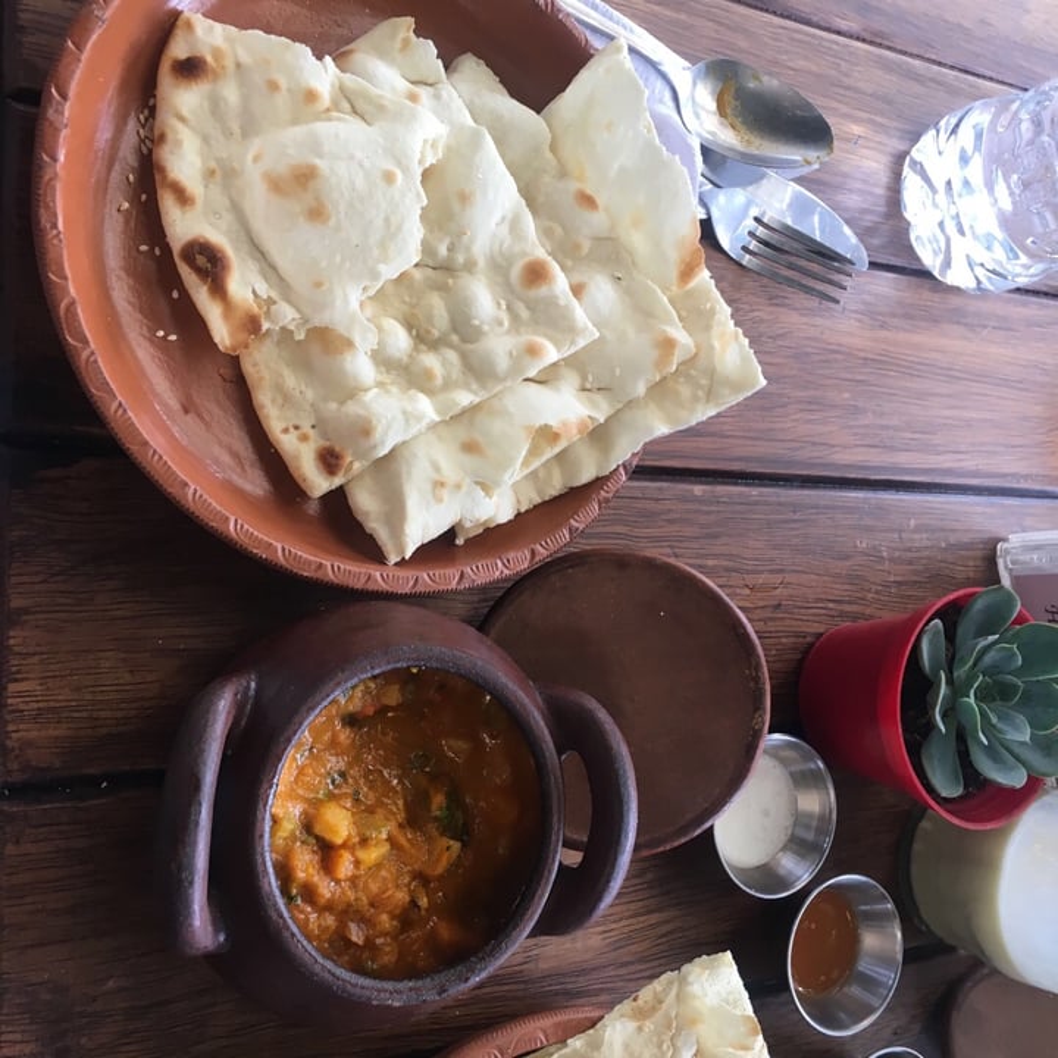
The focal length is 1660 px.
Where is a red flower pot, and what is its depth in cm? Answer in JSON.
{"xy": [873, 711], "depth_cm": 63.2}
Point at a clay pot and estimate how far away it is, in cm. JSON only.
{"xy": [252, 766], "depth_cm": 50.2}
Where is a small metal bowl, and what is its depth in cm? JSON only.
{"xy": [804, 823], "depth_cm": 66.5}
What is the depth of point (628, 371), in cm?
58.6
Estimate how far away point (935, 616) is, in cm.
64.5
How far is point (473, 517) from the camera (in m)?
0.562
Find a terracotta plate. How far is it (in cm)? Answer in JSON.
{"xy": [647, 678], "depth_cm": 62.9}
